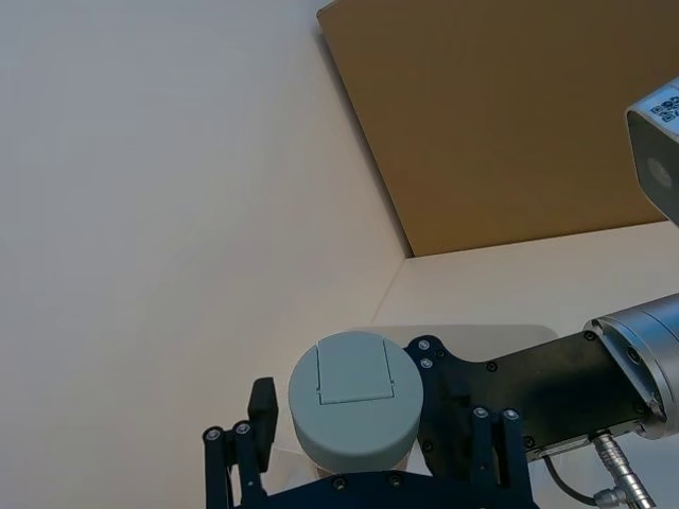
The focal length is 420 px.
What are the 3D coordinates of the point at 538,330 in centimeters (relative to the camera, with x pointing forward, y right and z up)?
(48.2, 22.9, -9.5)

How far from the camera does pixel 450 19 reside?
64.3 centimetres

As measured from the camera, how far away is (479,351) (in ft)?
1.673

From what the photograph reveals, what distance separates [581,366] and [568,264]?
589mm

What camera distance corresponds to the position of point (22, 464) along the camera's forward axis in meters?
0.330

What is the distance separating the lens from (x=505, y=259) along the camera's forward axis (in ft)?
2.613

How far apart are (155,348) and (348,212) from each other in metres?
0.433

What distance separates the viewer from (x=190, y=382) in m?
0.461

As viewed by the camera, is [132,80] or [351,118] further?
[351,118]

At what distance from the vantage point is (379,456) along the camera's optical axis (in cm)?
15.1

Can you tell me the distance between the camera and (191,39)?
20.26 inches

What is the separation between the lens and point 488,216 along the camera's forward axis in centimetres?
81.4

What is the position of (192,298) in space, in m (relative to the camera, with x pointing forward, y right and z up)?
(0.478, -0.170, -0.057)

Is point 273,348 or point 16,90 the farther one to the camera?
point 273,348

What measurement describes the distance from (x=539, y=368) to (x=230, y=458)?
0.474 ft

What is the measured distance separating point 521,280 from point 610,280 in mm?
133

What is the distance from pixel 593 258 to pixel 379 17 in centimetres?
53.8

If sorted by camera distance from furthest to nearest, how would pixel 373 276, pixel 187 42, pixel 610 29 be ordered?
pixel 373 276
pixel 610 29
pixel 187 42

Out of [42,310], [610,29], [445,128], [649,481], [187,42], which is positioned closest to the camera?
[42,310]

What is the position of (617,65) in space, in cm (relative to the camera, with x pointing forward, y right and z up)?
(60.0, 40.1, 26.6)

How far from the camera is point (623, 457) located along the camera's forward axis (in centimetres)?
17.6

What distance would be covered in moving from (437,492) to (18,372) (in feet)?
1.192

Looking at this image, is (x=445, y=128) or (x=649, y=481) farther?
(x=445, y=128)
